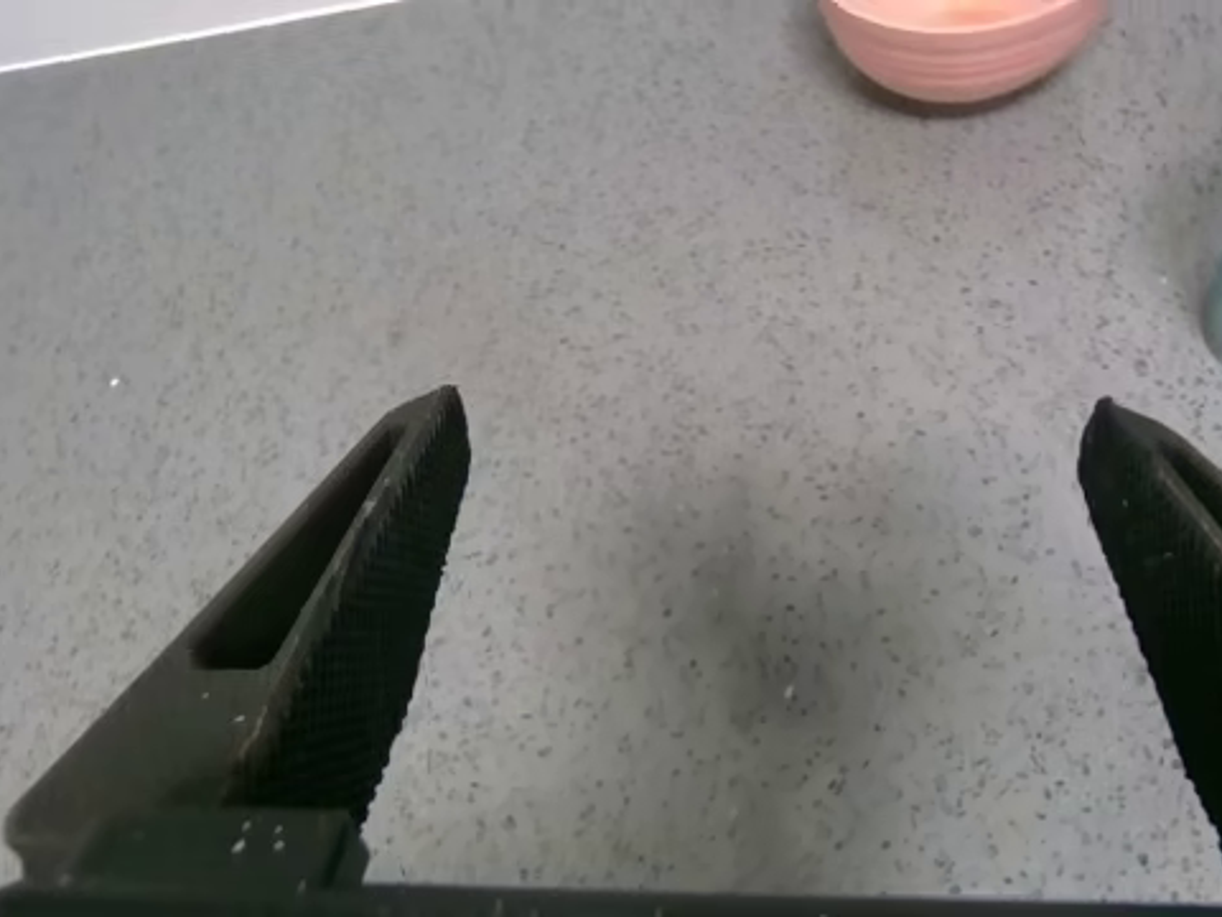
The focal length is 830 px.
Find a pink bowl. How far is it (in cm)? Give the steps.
Pixel: (945, 59)
Edges: (843, 52), (1073, 52)
Size in pixels = 1073 - 843 = 230 px
True size ≈ 10.0 cm
Distance = focal length · true size / size in pixels = 830 · 10.0 / 230 = 36.1 cm
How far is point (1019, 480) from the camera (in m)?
0.325
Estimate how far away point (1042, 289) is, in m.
0.358
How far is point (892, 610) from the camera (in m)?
0.314
